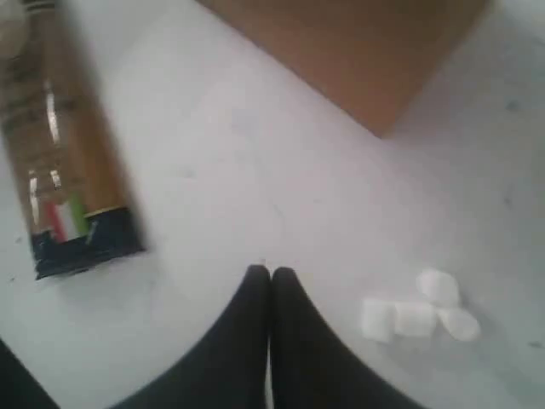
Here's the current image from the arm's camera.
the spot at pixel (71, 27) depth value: 15in.
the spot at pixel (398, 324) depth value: 13in.
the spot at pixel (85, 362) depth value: 14in.
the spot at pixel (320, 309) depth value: 13in.
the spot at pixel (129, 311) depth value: 14in.
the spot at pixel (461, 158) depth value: 13in.
